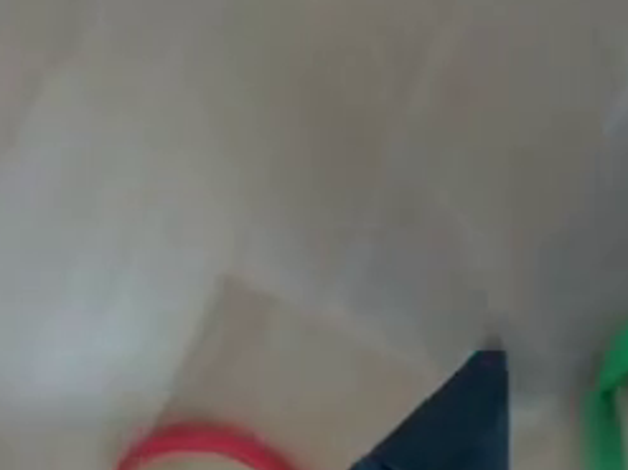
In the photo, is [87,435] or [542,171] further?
[87,435]

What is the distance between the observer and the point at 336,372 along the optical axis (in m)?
0.118

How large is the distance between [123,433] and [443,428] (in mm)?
69

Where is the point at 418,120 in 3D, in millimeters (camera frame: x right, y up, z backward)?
(13, 14, -97)

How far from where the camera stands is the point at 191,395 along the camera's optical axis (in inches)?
4.99

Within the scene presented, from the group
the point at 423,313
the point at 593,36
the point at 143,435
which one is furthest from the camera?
the point at 143,435

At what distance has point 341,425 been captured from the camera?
0.401 ft

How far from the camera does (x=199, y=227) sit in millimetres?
113

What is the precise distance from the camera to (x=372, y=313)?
11.2 cm

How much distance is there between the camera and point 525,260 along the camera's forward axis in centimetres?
10.1

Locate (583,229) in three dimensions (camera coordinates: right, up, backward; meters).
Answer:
(0.033, 0.001, -0.097)

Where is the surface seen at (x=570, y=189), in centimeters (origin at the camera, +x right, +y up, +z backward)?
(3.1, 0.6, -9.5)

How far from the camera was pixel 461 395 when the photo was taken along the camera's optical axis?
0.291ft

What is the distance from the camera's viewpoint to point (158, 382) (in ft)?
0.417

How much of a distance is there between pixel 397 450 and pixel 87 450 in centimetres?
7.7

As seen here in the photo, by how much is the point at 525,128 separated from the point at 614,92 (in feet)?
0.036

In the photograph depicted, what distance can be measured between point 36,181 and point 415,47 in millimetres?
54

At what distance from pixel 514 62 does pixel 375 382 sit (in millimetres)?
50

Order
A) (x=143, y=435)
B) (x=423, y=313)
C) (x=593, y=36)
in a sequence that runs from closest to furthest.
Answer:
(x=593, y=36) → (x=423, y=313) → (x=143, y=435)

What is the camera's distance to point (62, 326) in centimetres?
12.7

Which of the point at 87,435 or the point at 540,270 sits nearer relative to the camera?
the point at 540,270

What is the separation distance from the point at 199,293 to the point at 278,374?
0.64 inches

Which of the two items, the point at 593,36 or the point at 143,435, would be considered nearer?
the point at 593,36
